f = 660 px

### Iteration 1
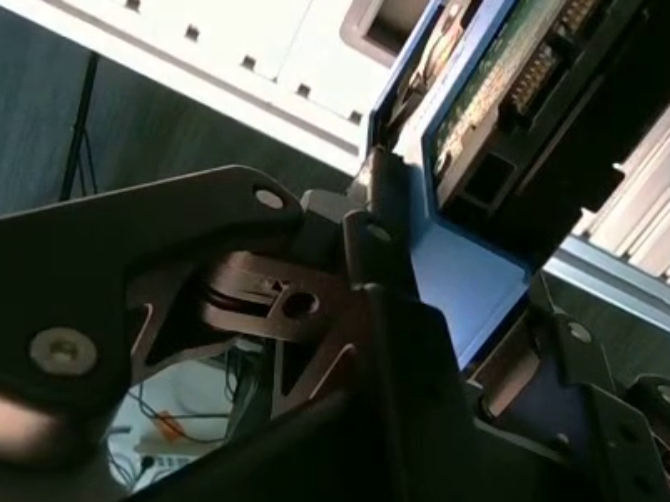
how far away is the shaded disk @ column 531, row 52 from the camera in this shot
11 centimeters from the camera.

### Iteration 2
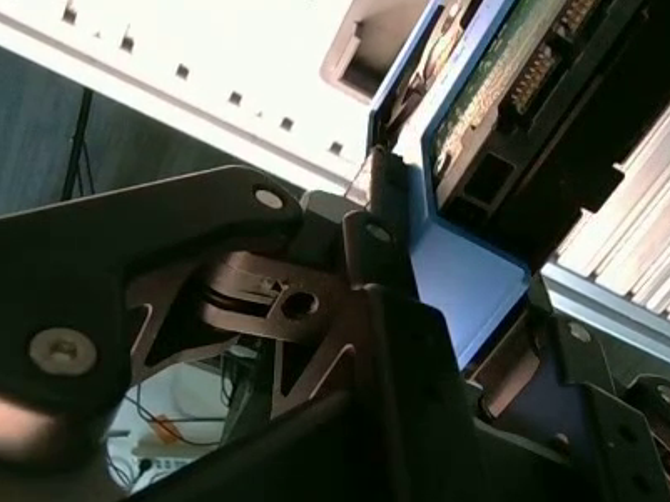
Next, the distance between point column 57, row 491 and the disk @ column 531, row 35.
Close to 11 centimeters.
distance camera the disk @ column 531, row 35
Depth: 12 centimeters.
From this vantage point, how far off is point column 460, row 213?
13 centimeters from the camera.
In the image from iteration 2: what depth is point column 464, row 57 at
I'd say 16 centimeters.
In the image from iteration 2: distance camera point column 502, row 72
It's roughly 13 centimeters from the lens.
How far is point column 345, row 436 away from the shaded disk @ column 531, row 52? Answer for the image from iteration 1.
It comes to 7 centimeters.
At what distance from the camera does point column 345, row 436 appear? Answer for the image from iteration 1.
Roughly 8 centimeters from the viewpoint.
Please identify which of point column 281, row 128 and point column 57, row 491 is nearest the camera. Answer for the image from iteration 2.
The nearer one is point column 57, row 491.
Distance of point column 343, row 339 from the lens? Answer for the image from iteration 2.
It's roughly 10 centimeters from the lens.
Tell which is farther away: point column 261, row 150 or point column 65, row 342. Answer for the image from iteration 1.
Point column 261, row 150 is the farther one.
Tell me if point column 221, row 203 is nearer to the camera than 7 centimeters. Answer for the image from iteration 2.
No.
